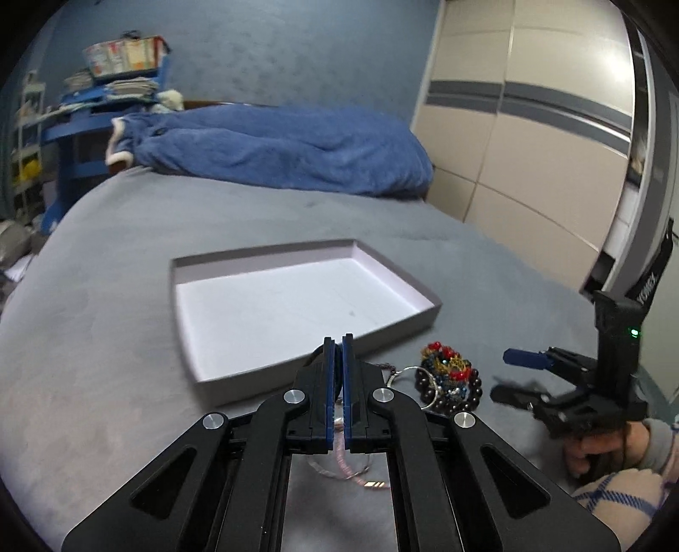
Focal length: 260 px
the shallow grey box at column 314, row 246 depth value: 40 centimetres
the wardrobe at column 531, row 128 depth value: 99 centimetres
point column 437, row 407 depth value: 21 centimetres
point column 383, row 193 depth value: 105 centimetres
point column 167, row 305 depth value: 25 centimetres
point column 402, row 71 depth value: 157 centimetres
